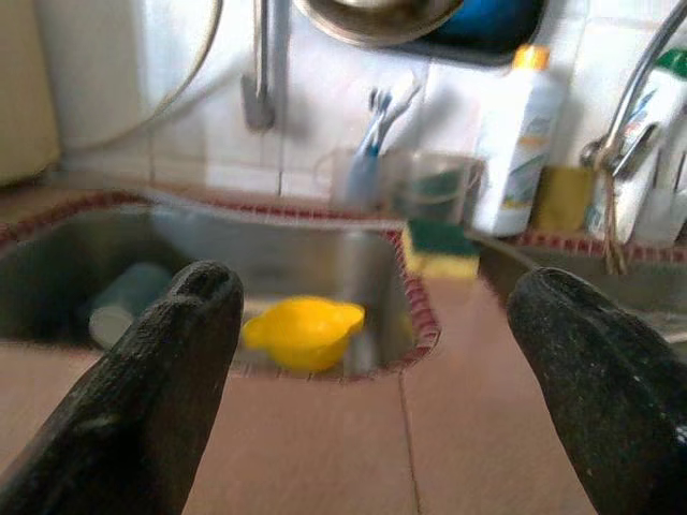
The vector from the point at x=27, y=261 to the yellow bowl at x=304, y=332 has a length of 11.8 inches.
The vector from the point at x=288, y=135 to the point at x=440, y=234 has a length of 10.9 inches.
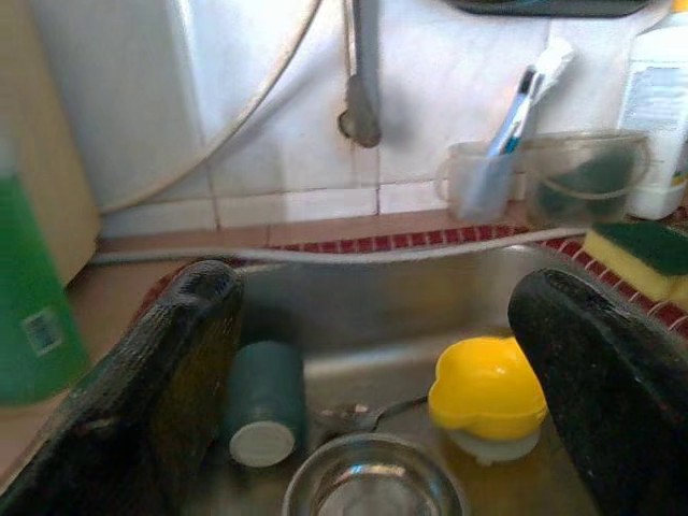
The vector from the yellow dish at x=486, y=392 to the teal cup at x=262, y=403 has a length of 8.2 inches.
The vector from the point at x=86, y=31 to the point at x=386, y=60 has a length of 11.3 inches.
